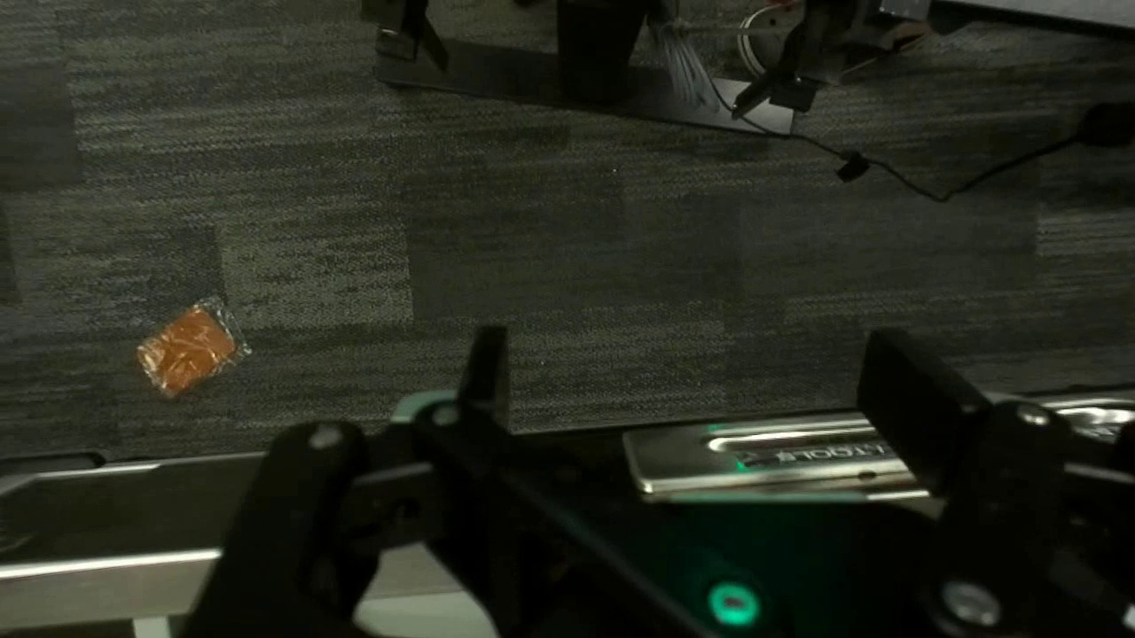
What size is the orange packet along its longest edge?
[a] 10.1 centimetres [b] 18.9 centimetres [c] 2.9 centimetres [d] 5.4 centimetres
Answer: [b] 18.9 centimetres
How wide is the orange packet from the gripper's point of view?
[a] 12.4 centimetres [b] 24.8 centimetres
Answer: [a] 12.4 centimetres
